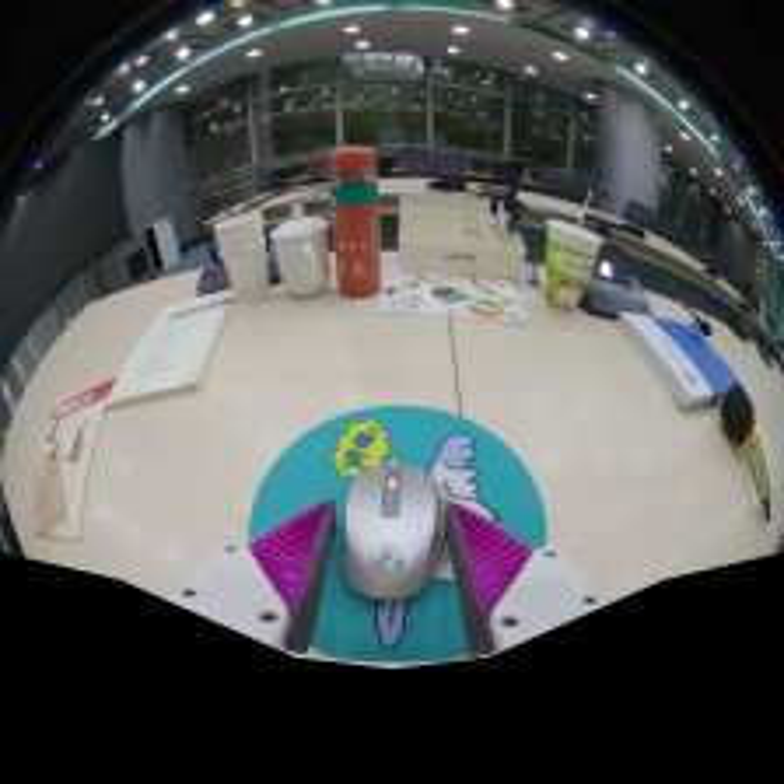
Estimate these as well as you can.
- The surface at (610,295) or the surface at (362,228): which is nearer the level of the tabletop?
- the surface at (610,295)
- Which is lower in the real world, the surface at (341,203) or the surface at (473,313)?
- the surface at (473,313)
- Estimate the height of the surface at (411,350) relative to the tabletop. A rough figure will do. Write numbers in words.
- zero centimetres
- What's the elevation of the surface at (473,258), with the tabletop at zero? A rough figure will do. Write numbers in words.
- three centimetres
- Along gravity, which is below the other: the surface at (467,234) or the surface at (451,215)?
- the surface at (467,234)
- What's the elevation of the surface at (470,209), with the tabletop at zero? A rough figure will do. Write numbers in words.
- ten centimetres
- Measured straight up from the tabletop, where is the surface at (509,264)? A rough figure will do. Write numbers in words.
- three centimetres
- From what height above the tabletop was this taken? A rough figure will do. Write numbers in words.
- twenty-one centimetres
